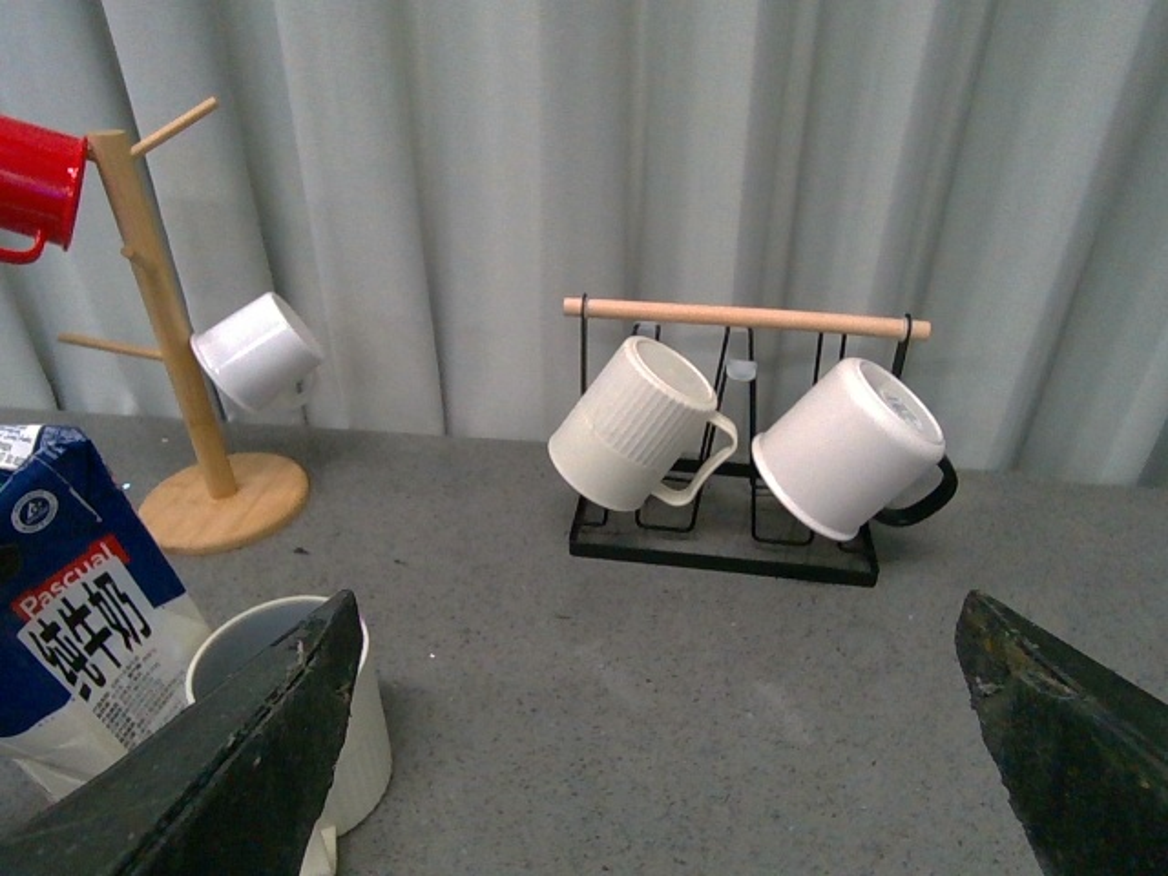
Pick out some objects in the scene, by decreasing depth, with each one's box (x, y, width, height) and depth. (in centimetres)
wooden mug tree: [58, 97, 250, 458]; 58.4 cm
gray curtain: [0, 0, 1168, 484]; 58.4 cm
black dish rack: [569, 297, 343, 291]; 57.0 cm
white mug: [190, 292, 135, 120]; 52.1 cm
white mug: [548, 336, 189, 175]; 45.6 cm
white mug: [752, 358, 204, 184]; 43.3 cm
red mug: [0, 115, 88, 150]; 41.3 cm
white mug: [184, 595, 208, 281]; 35.0 cm
blue and white carton: [0, 425, 210, 376]; 29.0 cm

